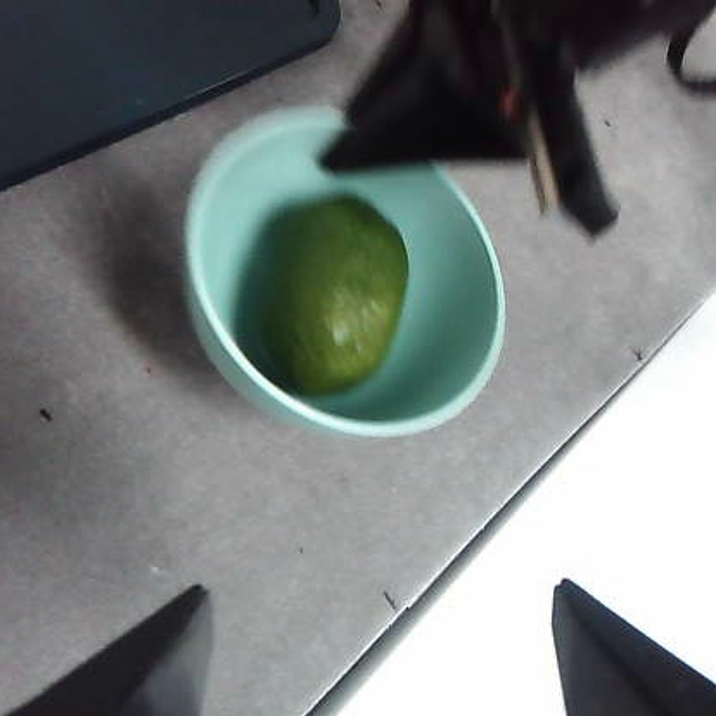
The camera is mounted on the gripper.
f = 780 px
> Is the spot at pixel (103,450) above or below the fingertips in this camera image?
above
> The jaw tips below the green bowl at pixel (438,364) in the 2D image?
yes
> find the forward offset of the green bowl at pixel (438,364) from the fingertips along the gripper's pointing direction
approximately 21.8 centimeters
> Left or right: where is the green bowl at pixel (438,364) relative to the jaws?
right
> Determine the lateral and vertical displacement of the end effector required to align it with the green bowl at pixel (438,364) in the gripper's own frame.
2.2 centimeters right, then 2.6 centimeters down
